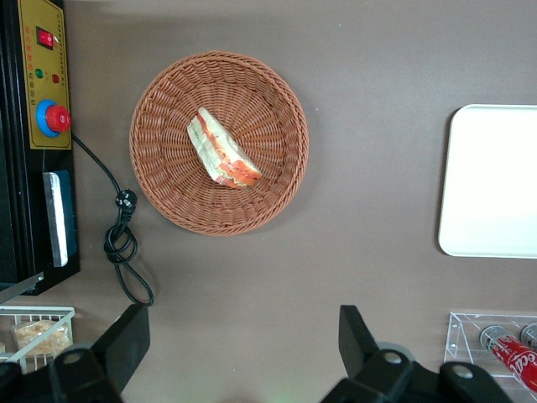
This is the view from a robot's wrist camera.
If the round reddish-brown wicker basket at (167, 193) were pushed a little toward the right edge of the frame, would it get farther from the centre? no
Should an alarm that triggers when the sandwich is right of the gripper in the camera view stay silent? yes
